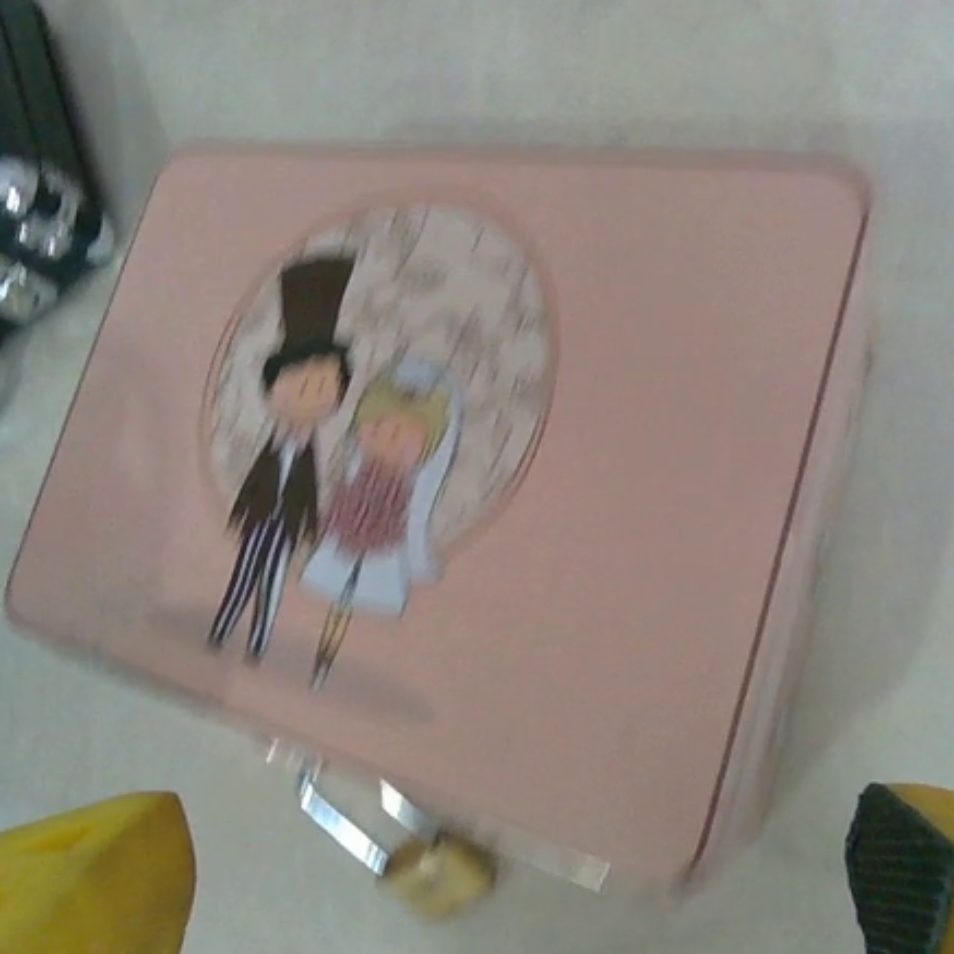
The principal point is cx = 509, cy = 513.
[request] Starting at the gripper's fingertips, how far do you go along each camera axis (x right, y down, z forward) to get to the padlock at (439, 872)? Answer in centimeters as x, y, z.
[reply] (-2.4, 8.0, 18.1)
